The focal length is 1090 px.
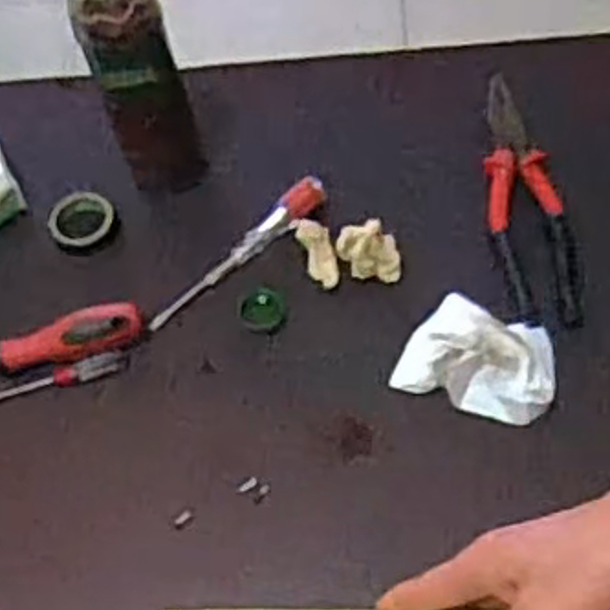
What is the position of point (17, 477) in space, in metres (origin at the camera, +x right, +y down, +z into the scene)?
(-0.191, 0.115, 0.731)

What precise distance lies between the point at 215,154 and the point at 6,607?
363 mm

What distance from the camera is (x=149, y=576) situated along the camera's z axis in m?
0.693

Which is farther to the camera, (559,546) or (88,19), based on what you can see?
(88,19)

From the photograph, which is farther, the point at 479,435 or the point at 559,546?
the point at 479,435

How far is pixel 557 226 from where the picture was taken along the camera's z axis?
2.546 ft

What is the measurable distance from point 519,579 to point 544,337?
0.818 feet

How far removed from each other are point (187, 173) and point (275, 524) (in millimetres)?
290

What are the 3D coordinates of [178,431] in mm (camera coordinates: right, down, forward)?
(-85, 86, 735)

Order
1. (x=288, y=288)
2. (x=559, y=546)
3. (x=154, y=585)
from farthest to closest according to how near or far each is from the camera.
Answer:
(x=288, y=288), (x=154, y=585), (x=559, y=546)

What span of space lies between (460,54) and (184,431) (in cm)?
38.4

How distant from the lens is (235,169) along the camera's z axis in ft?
2.805

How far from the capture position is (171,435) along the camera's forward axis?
735 millimetres

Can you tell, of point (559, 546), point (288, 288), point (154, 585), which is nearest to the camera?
point (559, 546)

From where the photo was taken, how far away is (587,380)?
71.5 centimetres

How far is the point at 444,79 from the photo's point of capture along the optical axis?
848 mm

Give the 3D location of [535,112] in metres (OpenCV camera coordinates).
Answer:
(0.171, -0.142, 0.806)

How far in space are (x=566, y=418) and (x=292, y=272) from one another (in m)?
0.222

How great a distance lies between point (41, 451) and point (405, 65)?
1.337 ft

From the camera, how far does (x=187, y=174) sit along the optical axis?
84.8 centimetres

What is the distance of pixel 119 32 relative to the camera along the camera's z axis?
711 mm

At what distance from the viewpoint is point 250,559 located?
0.696m
